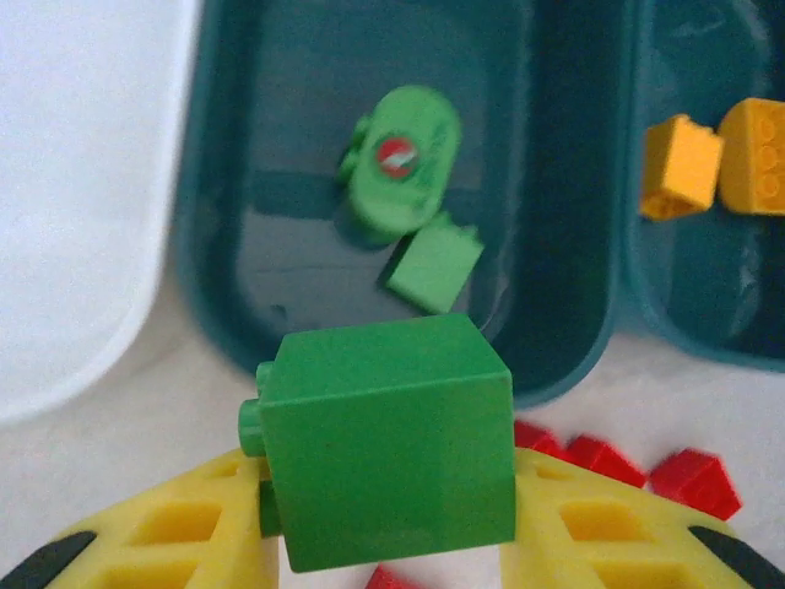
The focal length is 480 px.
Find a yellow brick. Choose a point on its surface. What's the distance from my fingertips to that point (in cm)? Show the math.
Where the fingertips would meet: pixel (389, 478), depth ≈ 9.3 cm
Yellow brick: pixel (753, 125), depth ≈ 26.8 cm
Forward = object depth - fingertip depth = 26.8 - 9.3 = 17.5 cm
Right of the fingertips ≈ 20.6 cm
Down from the fingertips ≈ -13.1 cm
Total distance = √(forward² + right² + down²) = √(17.5² + 20.6² + (-13.1)²) = 30.0 cm
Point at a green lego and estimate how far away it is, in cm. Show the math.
Pixel: (385, 417)
Edge pixels: (266, 457), (512, 422)
Size in pixels = √((512 - 266)² + (457 - 422)²) = 248 px
Actual size ≈ 3.7 cm
Distance from the camera = focal length × actual size / size in pixels = 480 × 3.7 / 248 = 7.2 cm
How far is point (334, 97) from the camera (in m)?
0.23
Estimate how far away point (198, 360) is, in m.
0.21
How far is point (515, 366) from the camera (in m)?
0.21
